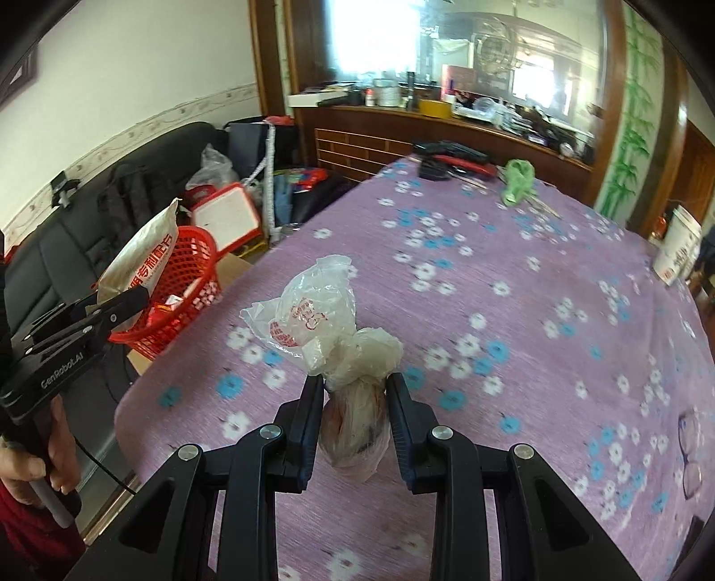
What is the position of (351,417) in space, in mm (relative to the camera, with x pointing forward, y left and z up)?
(99, 0, -42)

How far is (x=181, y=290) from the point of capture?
1.346 ft

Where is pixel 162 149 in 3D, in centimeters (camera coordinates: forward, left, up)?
(82.1, 82.1, 68.7)

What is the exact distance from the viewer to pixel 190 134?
0.89 meters

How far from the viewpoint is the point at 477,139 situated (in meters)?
0.64

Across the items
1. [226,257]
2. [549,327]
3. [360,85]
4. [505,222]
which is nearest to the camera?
[549,327]

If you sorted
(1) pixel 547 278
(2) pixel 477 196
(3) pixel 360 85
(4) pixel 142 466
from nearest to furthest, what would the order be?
(4) pixel 142 466
(1) pixel 547 278
(2) pixel 477 196
(3) pixel 360 85

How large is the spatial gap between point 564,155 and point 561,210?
240mm

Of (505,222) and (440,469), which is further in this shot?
(505,222)

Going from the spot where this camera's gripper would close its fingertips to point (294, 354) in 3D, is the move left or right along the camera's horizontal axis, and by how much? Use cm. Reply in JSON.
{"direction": "left", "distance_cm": 2.6}

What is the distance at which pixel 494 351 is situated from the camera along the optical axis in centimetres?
24.4

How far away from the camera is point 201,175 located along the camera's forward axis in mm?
877

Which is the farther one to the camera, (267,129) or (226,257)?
(267,129)

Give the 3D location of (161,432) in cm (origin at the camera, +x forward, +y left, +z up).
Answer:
(18.7, 17.5, -11.4)

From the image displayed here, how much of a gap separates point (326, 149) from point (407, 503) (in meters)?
1.23

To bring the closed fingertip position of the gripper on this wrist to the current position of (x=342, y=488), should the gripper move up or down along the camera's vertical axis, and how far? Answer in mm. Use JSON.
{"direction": "down", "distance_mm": 97}

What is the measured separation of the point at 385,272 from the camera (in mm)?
320

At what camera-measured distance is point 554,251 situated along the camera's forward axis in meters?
0.35

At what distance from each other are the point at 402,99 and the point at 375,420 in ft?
3.57

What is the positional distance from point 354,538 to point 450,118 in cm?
97.0

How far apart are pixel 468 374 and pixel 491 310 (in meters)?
0.09

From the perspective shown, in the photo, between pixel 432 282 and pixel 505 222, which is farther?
pixel 505 222

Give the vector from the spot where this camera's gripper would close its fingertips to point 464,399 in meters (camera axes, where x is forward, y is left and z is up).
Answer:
(0.085, -0.096, -0.043)

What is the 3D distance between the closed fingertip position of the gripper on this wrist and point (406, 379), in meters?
0.12

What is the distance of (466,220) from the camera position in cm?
39.9

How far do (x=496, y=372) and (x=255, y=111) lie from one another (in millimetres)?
1754

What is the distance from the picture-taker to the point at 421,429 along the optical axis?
76 millimetres
